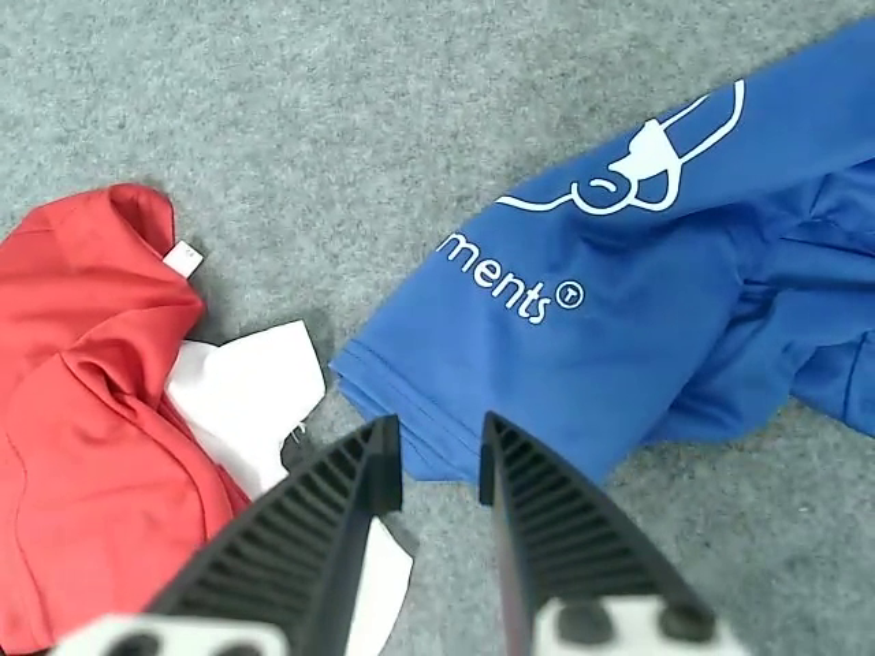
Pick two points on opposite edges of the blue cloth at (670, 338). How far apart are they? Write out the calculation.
Real size ≈ 13.8 cm
Endpoints: (584, 155), (718, 441)
Size in the image = √((718 - 584)² + (441 - 155)²) = 316 px
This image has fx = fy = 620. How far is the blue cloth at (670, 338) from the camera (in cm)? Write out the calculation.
Distance = focal length · real size / size in the image = 620 · 13.8 / 316 = 27.1 cm
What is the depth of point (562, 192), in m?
0.277
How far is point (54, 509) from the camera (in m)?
0.244
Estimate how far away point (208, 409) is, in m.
0.274
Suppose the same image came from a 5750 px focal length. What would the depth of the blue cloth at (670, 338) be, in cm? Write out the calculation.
Distance = focal length · real size / size in the image = 5750 · 13.8 / 316 = 251.1 cm
